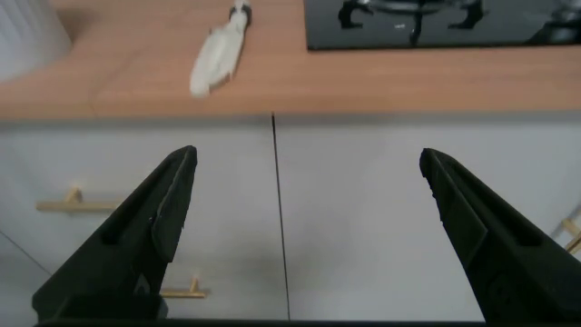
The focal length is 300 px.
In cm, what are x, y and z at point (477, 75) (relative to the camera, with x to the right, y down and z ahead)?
(16.5, -7.6, 25.9)

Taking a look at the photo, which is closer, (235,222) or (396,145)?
(396,145)

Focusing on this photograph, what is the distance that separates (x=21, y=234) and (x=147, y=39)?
316mm

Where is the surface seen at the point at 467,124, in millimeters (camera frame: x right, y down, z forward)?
(162, -34, 267)

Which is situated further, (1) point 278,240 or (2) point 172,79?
(1) point 278,240

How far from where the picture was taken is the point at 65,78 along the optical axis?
26.2 centimetres

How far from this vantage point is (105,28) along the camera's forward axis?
364 millimetres

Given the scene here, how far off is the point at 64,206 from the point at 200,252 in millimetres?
179

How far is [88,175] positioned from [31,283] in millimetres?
377

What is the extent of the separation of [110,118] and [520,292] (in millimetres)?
291

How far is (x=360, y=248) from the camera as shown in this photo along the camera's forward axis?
425 millimetres

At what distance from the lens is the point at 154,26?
366 millimetres

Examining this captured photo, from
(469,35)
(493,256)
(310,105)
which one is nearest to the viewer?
(493,256)

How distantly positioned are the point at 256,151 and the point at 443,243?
12.26 inches

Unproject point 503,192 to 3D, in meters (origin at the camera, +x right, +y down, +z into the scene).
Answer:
(0.247, 0.033, 0.339)

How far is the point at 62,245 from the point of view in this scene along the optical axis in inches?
16.49

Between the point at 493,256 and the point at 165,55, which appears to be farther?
the point at 165,55

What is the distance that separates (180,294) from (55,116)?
356 mm

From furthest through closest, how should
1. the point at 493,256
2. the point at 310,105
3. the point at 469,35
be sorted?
1. the point at 469,35
2. the point at 310,105
3. the point at 493,256

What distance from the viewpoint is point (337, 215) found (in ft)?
1.20

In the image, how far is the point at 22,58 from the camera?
0.929ft

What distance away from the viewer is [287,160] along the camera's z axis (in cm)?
29.7

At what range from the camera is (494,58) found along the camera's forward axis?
0.28 meters
